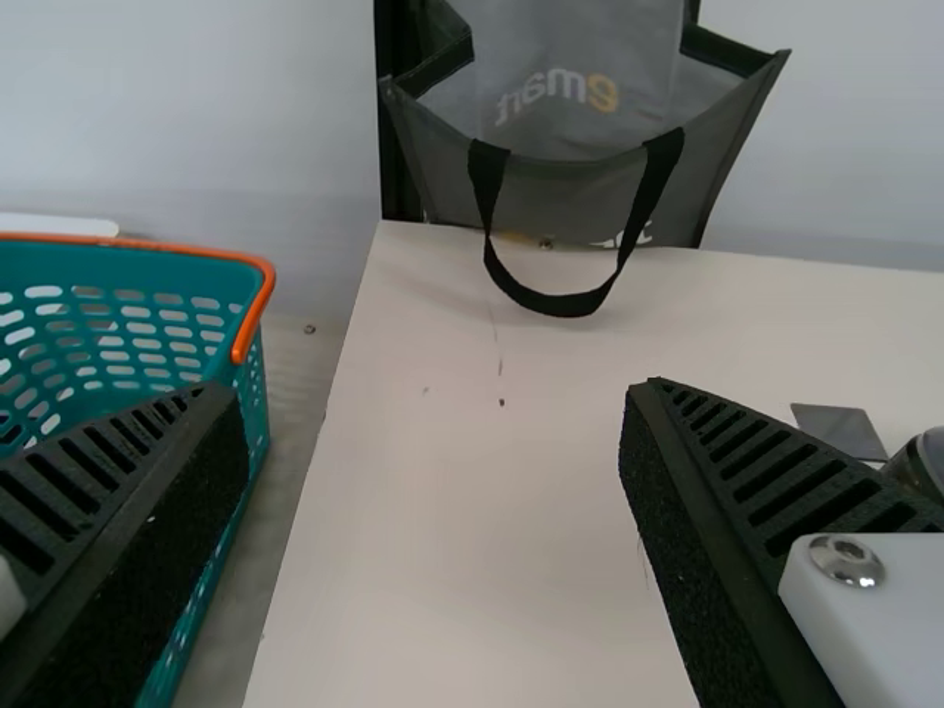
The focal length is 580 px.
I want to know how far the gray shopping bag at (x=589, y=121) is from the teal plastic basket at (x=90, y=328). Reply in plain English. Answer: That's roughly 0.538m.
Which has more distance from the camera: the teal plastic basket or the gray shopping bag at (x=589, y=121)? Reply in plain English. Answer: The gray shopping bag lies farther out.
